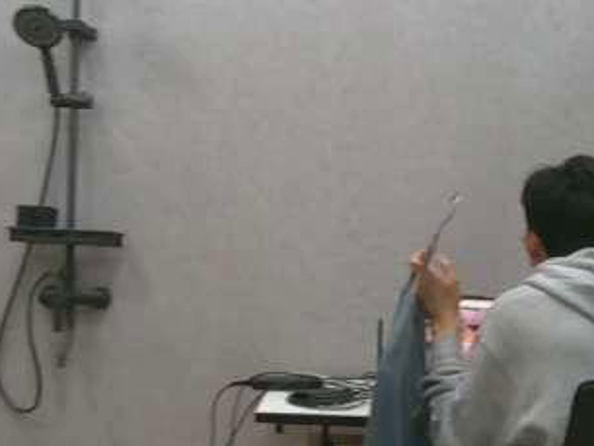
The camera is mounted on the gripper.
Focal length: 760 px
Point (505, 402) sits 1.17 meters from the camera.
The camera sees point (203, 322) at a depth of 2.21 meters.
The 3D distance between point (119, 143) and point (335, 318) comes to 0.78 meters.
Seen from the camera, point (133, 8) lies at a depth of 2.28 meters.
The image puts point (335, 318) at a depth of 2.19 meters.
